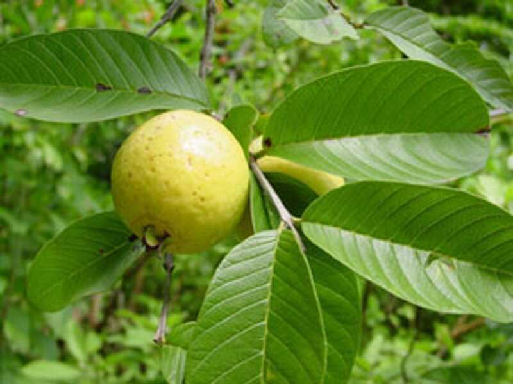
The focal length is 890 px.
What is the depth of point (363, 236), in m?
0.367
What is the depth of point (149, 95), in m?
0.413
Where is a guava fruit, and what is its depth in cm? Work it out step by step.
Location: (181, 180)
Endpoints: (150, 120), (213, 244)
Size in pixels = sqrt((213 - 150)^2 + (244 - 120)^2) = 139 px
Real size ≈ 5.9 cm
Depth = focal length * real size / size in pixels = 890 * 5.9 / 139 = 37.8 cm
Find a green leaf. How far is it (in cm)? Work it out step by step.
Location: (383, 123)
Endpoints: (267, 123), (487, 123)
Size in pixels = 487 - 267 = 220 px
Real size ≈ 9.6 cm
Depth = focal length * real size / size in pixels = 890 * 9.6 / 220 = 38.8 cm
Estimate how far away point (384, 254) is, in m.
0.361
